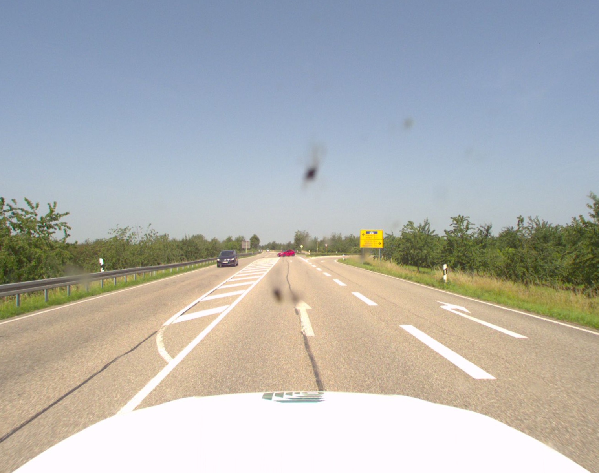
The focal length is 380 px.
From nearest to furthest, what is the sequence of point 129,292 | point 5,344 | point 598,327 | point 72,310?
point 5,344 → point 598,327 → point 72,310 → point 129,292

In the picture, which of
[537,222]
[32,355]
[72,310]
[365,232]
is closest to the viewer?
[32,355]

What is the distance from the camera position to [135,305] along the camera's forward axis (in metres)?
11.3

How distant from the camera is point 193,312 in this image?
32.0 ft

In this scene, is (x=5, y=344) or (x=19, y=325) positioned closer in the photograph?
(x=5, y=344)

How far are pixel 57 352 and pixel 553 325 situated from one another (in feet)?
31.7

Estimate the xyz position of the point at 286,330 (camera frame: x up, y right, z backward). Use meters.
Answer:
(-1.84, -0.28, -7.47)

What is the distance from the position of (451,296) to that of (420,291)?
70.7 inches

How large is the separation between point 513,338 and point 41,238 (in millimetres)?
24314

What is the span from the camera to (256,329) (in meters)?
7.56

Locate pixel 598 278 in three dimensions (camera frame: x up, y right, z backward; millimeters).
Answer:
(-2321, 16334, -21334)

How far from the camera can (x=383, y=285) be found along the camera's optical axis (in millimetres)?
17964

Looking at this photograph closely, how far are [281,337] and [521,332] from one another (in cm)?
469

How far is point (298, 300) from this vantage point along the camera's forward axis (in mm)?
12001

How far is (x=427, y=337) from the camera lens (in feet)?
22.2

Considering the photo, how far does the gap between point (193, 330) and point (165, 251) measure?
4147 cm

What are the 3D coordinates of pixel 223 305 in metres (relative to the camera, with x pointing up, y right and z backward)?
(-1.97, -2.20, -10.82)

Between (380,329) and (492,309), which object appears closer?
(380,329)

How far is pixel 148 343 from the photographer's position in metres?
6.42

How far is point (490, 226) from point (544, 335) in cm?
6330

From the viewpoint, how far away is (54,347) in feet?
20.7

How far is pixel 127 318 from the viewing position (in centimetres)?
898

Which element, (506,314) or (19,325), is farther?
(506,314)
